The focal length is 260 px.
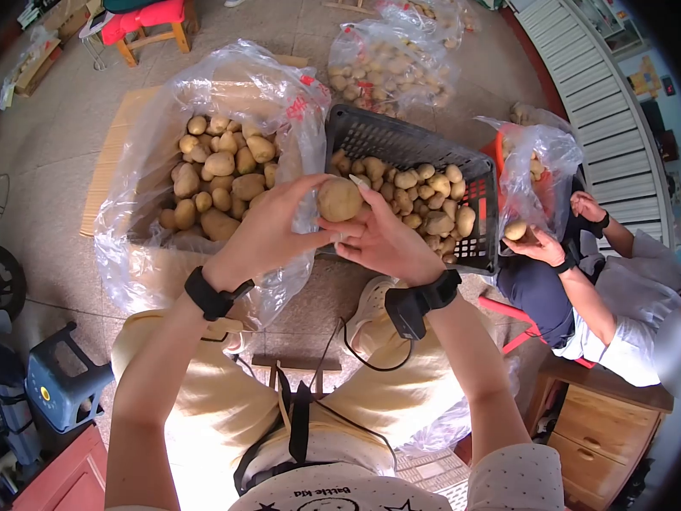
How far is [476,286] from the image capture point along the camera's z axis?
92.4 cm

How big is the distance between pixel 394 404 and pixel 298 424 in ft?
0.560

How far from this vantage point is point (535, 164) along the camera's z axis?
0.732 m

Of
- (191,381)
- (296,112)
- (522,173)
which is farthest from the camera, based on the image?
(522,173)

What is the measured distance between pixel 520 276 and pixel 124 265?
906 mm

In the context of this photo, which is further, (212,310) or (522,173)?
(522,173)

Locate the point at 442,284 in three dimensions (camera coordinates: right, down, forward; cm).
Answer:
(11.8, 3.3, 28.5)

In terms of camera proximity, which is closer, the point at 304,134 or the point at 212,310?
the point at 212,310

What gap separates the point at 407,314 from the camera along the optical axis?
28.2cm

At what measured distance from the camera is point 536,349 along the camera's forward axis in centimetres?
105.5

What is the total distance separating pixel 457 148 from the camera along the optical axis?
24.27 inches

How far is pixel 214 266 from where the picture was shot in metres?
0.227

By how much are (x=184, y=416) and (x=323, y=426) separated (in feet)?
0.826

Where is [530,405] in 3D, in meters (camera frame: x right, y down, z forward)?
(1.150, 0.852, 1.048)

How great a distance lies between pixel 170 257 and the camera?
38.5 cm

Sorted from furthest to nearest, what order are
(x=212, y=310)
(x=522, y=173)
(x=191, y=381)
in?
1. (x=522, y=173)
2. (x=191, y=381)
3. (x=212, y=310)

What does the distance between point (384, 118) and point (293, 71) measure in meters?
0.234

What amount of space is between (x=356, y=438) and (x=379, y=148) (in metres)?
0.700

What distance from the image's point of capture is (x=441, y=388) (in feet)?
1.148

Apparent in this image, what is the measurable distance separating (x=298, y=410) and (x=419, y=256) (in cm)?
36.1

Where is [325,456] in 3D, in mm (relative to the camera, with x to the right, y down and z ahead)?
(-18, 329, 337)

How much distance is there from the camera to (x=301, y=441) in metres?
0.344
